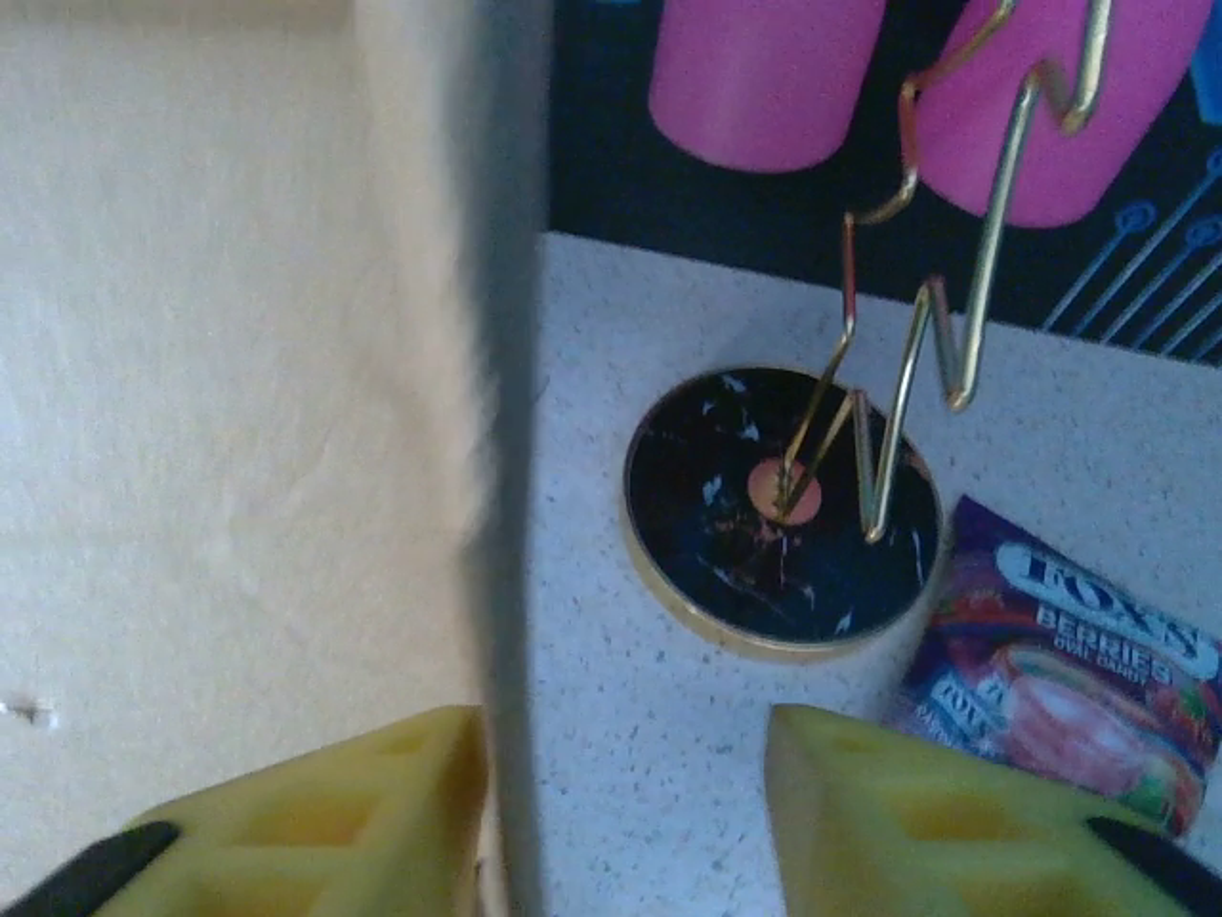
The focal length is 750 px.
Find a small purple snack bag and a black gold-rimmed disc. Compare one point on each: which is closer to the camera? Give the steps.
Small purple snack bag: pixel (1045, 673), depth ≈ 29.8 cm
Black gold-rimmed disc: pixel (804, 591), depth ≈ 33.1 cm
Comparison: 29.8 < 33.1
Answer: small purple snack bag
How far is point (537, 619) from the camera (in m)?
0.335
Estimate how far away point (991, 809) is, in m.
0.068
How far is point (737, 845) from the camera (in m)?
0.293
